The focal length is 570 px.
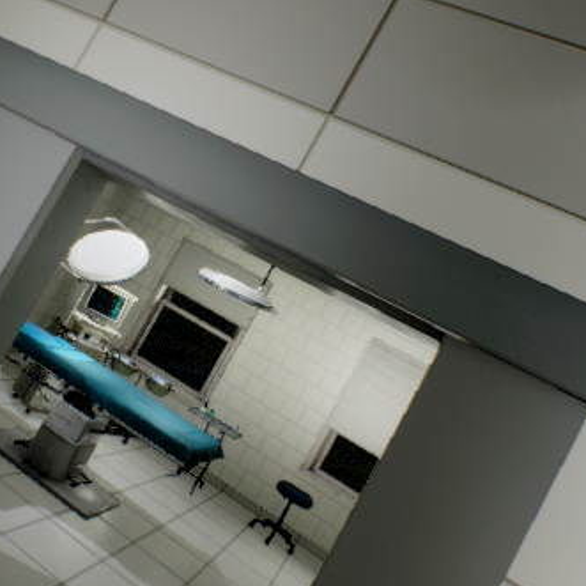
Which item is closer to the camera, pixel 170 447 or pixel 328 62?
pixel 328 62

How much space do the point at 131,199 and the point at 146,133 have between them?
5952 mm

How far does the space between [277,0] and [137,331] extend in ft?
18.8

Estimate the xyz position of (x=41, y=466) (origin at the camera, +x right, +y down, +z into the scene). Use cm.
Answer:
(-200, 137, 433)

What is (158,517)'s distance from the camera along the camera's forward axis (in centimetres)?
491

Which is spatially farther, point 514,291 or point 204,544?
point 204,544

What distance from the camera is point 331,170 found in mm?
1877

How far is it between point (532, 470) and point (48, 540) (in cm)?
321

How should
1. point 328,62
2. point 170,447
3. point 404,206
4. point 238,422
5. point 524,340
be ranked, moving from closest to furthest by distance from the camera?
point 524,340 → point 404,206 → point 328,62 → point 170,447 → point 238,422

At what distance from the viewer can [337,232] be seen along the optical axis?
1706 millimetres

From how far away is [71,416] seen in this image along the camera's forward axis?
4385 mm

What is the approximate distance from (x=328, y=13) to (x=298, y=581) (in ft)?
16.4

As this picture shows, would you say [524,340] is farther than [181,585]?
No

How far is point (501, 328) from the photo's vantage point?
159cm

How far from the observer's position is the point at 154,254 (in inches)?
288

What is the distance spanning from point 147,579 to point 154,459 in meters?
2.57

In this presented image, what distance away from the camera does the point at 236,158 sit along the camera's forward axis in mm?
1822

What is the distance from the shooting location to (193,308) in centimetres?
730

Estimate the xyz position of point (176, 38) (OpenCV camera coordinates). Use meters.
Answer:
(-0.44, -0.95, 2.06)

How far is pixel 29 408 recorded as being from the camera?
536cm

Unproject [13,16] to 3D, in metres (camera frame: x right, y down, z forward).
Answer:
(-1.15, -1.13, 2.20)

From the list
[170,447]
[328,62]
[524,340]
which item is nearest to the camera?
[524,340]

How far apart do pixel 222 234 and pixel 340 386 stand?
4.95 meters
